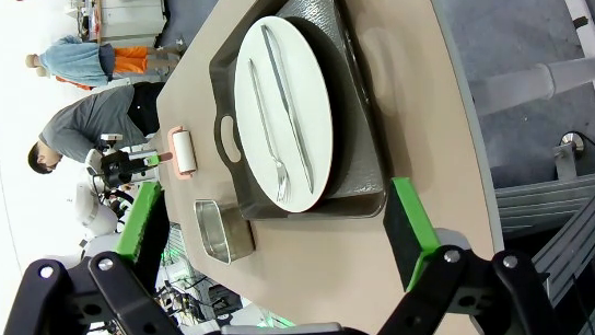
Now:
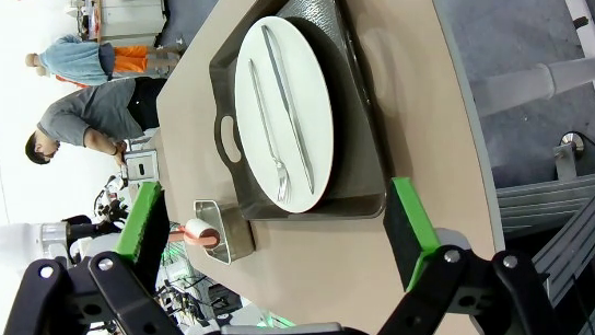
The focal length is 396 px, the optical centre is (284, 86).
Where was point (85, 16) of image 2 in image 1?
[86, 17]
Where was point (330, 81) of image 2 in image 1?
[330, 81]
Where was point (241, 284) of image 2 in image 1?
[241, 284]
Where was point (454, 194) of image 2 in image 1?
[453, 193]
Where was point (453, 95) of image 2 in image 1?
[452, 95]
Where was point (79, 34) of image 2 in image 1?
[79, 35]
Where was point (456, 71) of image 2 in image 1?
[455, 71]
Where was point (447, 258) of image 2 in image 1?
on the gripper
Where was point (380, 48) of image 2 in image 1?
[379, 48]
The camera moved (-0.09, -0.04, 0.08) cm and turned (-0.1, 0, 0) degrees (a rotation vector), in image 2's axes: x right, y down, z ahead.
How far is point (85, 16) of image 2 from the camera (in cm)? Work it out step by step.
Match in image 1: (86, 17)
Lens distortion: too large to triangulate
Estimated depth ~ 398.5 cm
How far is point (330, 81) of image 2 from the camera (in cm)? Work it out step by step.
Match in image 1: (330, 81)
Lens distortion: small
Without the rotation = (330, 81) rotated by (0.1, 0, 0) degrees = (330, 80)
Parallax in y = 80 - 81 = -1 px, too small to triangulate
Estimated depth ~ 43.8 cm
